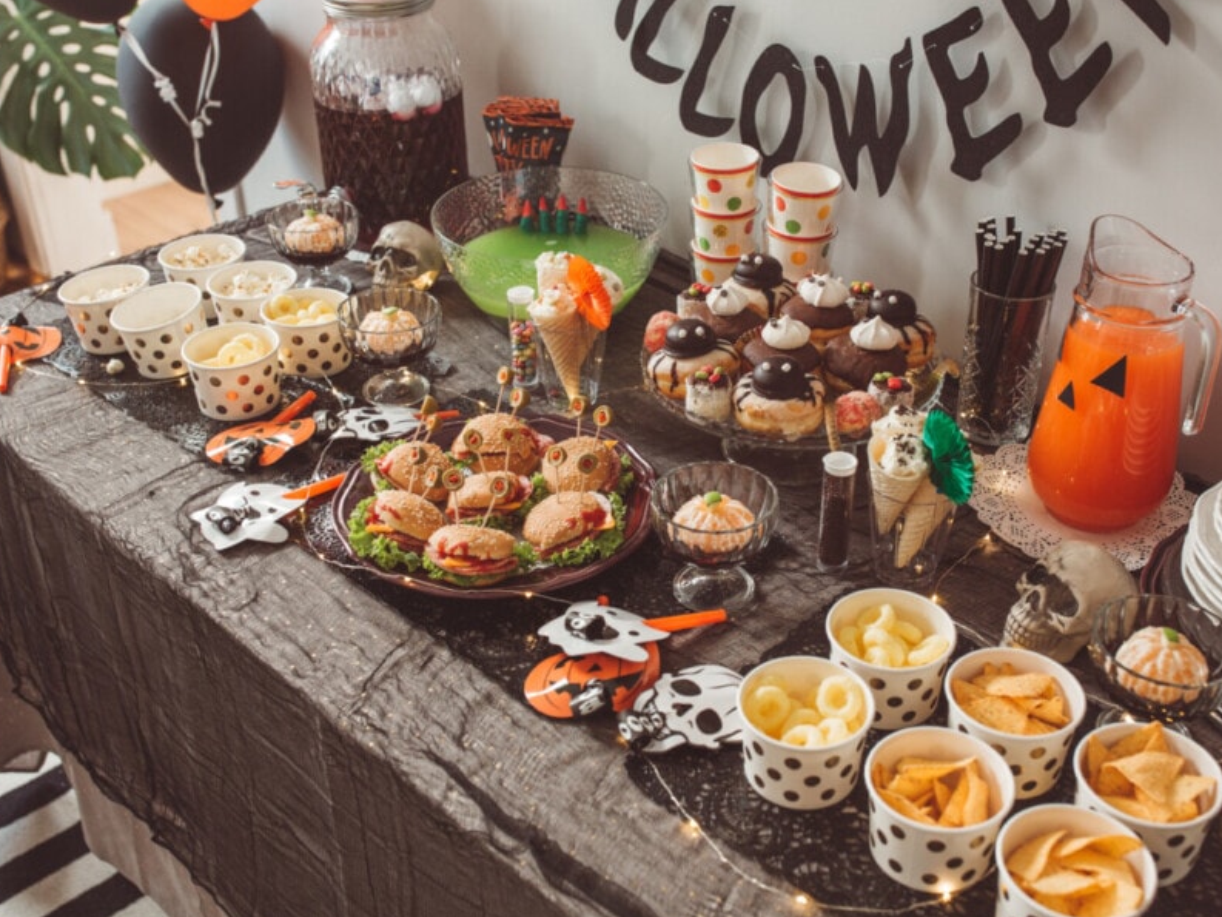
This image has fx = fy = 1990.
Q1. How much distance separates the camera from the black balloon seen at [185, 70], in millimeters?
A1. 2170 millimeters

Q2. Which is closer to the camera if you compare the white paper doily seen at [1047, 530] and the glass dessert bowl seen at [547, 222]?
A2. The white paper doily

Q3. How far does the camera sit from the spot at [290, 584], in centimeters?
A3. 161 centimeters

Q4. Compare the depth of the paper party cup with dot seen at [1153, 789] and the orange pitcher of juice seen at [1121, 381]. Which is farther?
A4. The orange pitcher of juice

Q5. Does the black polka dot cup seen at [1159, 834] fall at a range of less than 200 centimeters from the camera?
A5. Yes

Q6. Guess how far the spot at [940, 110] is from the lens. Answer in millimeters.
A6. 1755 millimeters

